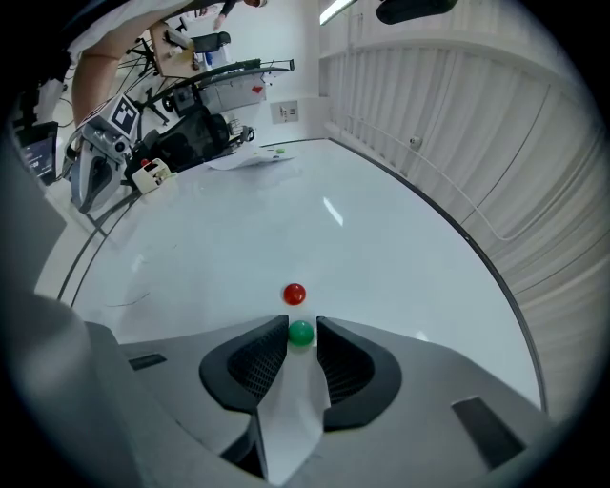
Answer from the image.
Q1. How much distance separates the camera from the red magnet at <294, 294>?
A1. 12.1 centimetres.

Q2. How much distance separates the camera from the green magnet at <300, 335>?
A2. 9.7 centimetres.

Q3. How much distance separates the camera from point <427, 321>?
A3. 9.9 centimetres.

